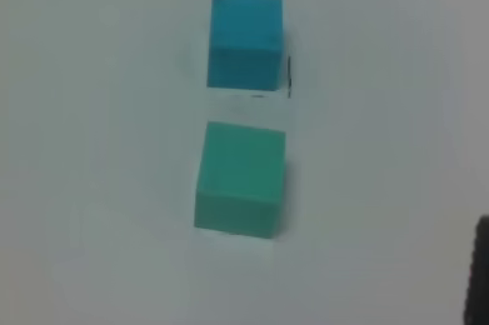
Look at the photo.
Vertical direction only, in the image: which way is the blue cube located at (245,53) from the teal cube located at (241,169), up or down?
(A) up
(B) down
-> A
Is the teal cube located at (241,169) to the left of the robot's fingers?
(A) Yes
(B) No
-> B
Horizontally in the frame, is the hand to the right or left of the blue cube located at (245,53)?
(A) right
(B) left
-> B
